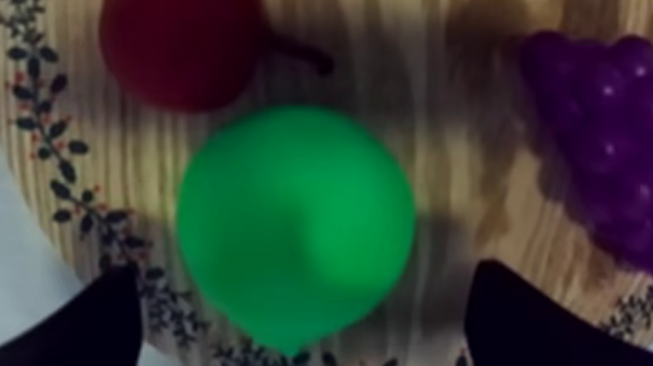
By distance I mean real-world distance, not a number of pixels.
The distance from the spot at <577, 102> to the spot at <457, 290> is 90 millimetres.
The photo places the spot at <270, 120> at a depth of 145 millimetres.
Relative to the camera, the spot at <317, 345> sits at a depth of 210 millimetres.
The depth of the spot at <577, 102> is 154 millimetres.
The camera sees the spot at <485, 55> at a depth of 182 millimetres.
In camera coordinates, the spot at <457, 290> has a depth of 209 millimetres.
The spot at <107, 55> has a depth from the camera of 144 millimetres.
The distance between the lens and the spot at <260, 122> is 146 millimetres.
